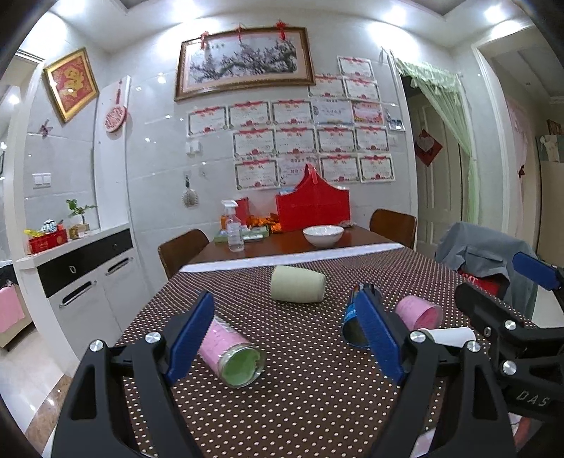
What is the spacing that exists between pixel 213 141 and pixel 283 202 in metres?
0.628

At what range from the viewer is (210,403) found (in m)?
0.208

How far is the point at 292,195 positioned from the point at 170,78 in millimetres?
1273

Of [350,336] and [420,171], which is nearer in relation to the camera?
[350,336]

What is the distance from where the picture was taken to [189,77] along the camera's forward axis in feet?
3.686

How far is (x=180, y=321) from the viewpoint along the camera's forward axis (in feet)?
0.272

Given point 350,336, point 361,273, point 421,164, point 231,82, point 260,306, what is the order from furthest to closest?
point 421,164 > point 231,82 > point 361,273 > point 260,306 > point 350,336

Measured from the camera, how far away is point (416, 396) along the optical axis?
43mm

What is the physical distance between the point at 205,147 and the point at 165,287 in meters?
1.018

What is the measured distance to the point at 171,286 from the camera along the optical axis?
57.7cm

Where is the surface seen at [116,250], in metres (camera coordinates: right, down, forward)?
(-1.095, 0.098, 1.115)

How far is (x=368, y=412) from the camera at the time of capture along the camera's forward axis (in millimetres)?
175

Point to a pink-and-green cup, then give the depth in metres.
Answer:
(231, 354), 0.231 metres

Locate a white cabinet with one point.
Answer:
(88, 282)

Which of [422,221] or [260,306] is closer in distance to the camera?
[260,306]

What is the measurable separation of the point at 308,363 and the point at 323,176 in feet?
4.089

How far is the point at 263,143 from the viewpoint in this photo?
1291mm

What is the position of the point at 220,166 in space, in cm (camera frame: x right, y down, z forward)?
(-40.1, -44.3, 130.2)

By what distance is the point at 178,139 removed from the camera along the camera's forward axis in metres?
1.233
